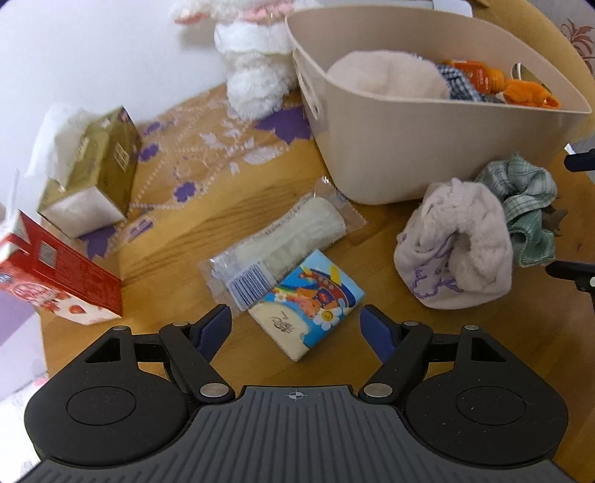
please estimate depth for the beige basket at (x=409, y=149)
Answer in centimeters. approx. 15.5 cm
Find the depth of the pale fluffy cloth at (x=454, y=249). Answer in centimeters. approx. 14.7 cm
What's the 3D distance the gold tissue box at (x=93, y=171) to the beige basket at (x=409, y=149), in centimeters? approx. 27.5 cm
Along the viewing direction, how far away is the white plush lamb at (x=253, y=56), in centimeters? approx. 23.9 cm
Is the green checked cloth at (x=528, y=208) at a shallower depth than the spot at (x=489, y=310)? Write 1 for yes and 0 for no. 1
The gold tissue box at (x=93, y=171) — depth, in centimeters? approx. 21.2 cm
